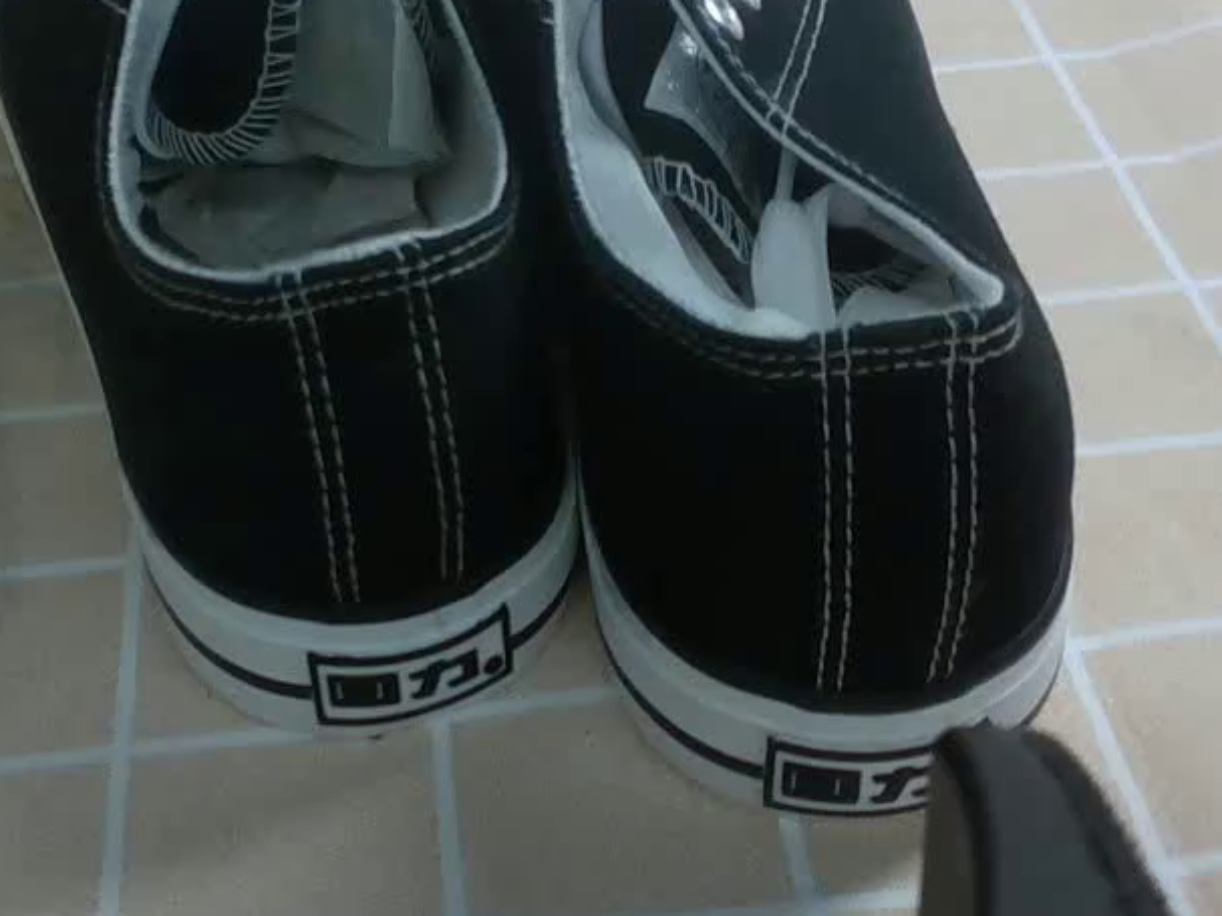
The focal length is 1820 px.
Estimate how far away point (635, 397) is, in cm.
23.0
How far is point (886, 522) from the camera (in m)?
0.217
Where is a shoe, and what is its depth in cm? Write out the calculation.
Location: (820, 381)
Edge pixels: (564, 308), (988, 213)
Apparent size = √((988 - 564)² + (308 - 213)²) = 435 px
True size ≈ 5.5 cm
Depth = focal length · true size / apparent size = 1820 · 5.5 / 435 = 23.0 cm
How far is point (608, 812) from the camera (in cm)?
26.7
